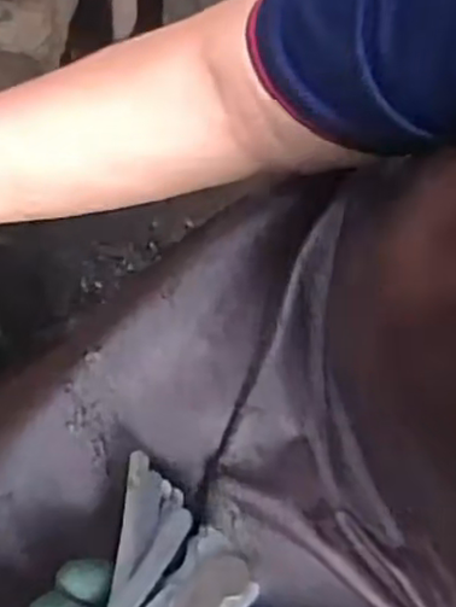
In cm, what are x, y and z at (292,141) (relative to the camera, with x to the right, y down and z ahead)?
(3.2, -8.1, 39.6)

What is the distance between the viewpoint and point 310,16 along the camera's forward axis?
1.057 ft

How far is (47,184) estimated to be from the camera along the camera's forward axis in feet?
1.353

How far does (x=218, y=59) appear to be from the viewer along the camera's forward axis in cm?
38.2

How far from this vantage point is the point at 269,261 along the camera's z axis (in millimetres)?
480

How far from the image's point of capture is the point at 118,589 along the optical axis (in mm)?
396

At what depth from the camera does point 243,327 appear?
1.573 ft

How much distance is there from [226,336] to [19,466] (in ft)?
0.441

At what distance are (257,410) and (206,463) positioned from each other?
41mm

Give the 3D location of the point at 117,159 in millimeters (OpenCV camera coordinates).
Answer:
(-57, -75, 407)

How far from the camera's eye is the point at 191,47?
1.266 feet

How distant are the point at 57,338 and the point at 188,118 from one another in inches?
21.82

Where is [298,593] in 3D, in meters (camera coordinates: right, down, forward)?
(0.036, 0.153, 0.468)

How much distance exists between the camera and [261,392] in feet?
1.533

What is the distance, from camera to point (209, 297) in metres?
0.467
